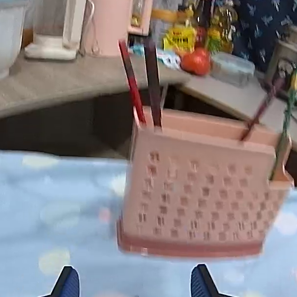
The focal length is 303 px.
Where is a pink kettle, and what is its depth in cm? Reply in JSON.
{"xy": [113, 16], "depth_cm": 74.9}
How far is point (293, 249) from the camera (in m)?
0.37
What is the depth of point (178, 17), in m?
0.95
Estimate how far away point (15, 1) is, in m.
0.45
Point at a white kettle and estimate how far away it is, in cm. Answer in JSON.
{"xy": [54, 19], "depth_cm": 71.3}
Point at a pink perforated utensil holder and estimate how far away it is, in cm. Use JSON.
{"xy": [200, 188], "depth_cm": 29.3}
